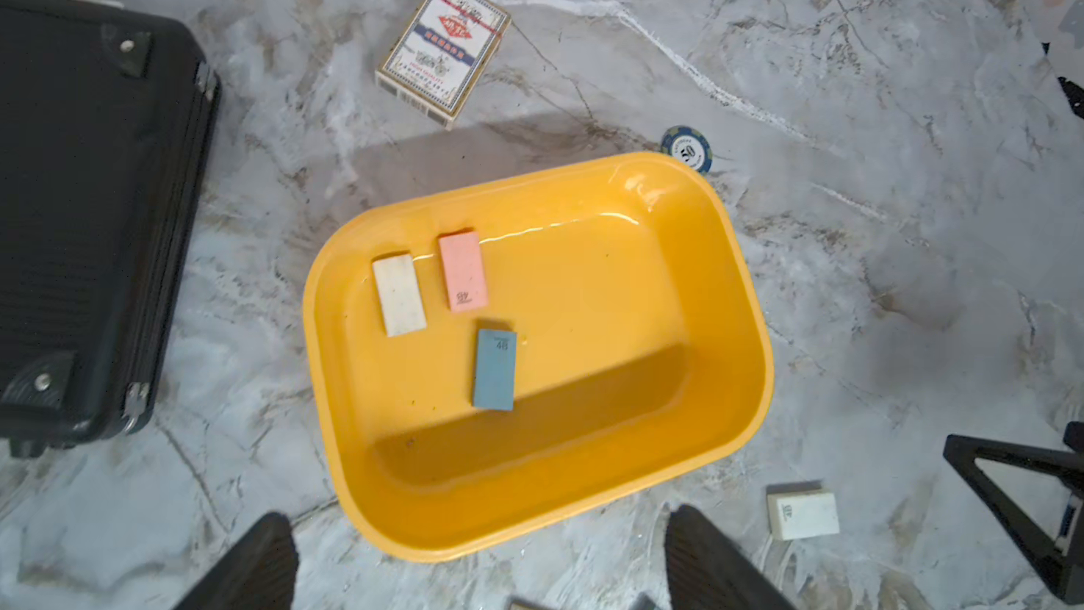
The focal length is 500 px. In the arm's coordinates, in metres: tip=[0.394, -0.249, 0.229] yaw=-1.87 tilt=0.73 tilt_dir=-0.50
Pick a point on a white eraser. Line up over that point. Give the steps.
White eraser: pixel (800, 512)
Spot straight below the gripper: (418, 431)
Offset right in the picture ≈ 0.246 m
Offset up in the picture ≈ -0.051 m
Picture right, in the arm's axes = (cos(yaw), sin(yaw)) = (cos(-1.87), sin(-1.87)) = (-0.295, -0.956)
Picture up, in the arm's axes = (-sin(yaw), cos(yaw)) = (0.956, -0.295)
Move = offset right × picture right + offset up × picture up = 0.246 × (-0.295, -0.956) + (-0.051) × (0.956, -0.295) = (-0.121, -0.220) m
Target = tip + move = (0.394, -0.249) + (-0.121, -0.220) = (0.273, -0.469) m
Distance to move = √((-0.121)² + (-0.220)²) = 0.251 m
Lined up already (within 0.02 m)? 0.251 ≥ 0.02, so no
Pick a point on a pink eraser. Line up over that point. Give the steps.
Pink eraser: pixel (462, 264)
Spot straight below the gripper: (418, 431)
Offset right in the picture ≈ 0.023 m
Offset up in the picture ≈ 0.092 m
Picture right, in the arm's axes = (cos(yaw), sin(yaw)) = (cos(-1.87), sin(-1.87)) = (-0.295, -0.956)
Picture up, in the arm's axes = (-sin(yaw), cos(yaw)) = (0.956, -0.295)
Move = offset right × picture right + offset up × picture up = 0.023 × (-0.295, -0.956) + 0.092 × (0.956, -0.295) = (0.081, -0.049) m
Target = tip + move = (0.394, -0.249) + (0.081, -0.049) = (0.475, -0.298) m
Distance to move = √(0.081² + (-0.049)²) = 0.095 m
Lined up already (within 0.02 m)? 0.095 ≥ 0.02, so no
